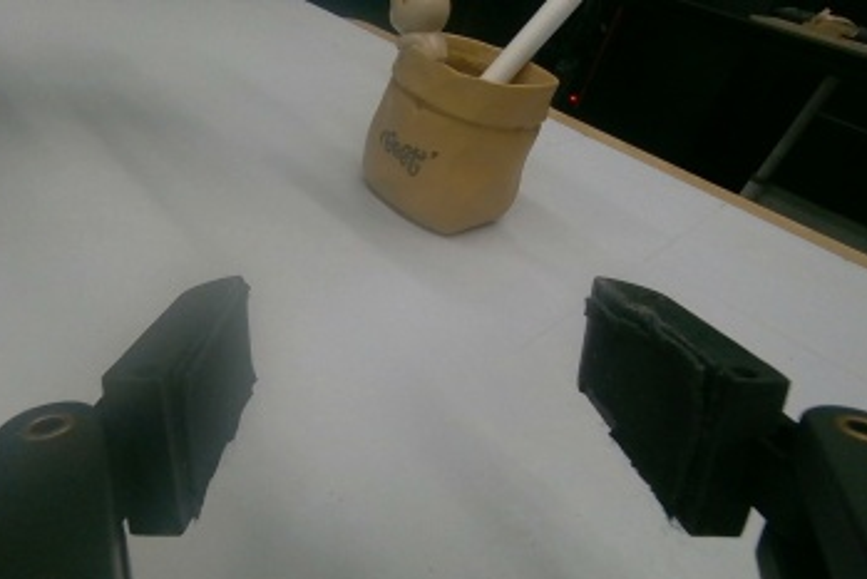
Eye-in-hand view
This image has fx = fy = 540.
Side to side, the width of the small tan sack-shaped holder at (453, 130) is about 7.5cm.
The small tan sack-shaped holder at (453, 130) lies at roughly 24.0cm from the camera.
